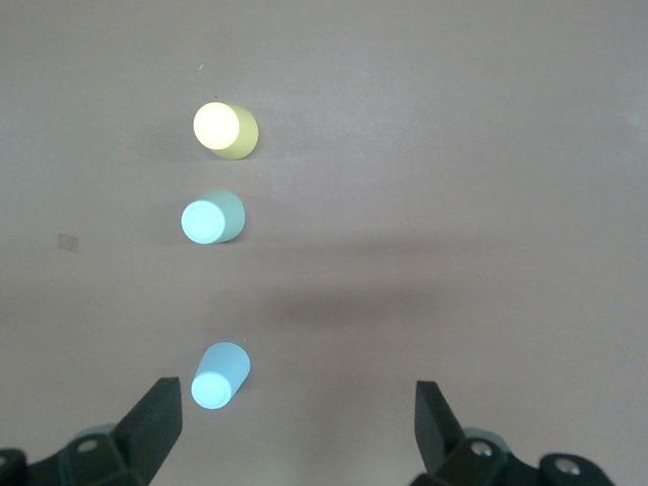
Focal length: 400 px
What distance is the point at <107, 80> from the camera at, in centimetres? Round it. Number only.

56

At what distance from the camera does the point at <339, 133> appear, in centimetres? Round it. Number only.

57

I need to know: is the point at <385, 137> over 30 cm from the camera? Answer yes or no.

yes

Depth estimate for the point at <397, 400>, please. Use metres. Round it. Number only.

0.63

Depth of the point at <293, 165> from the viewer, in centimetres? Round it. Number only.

58

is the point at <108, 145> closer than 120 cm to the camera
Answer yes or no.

yes

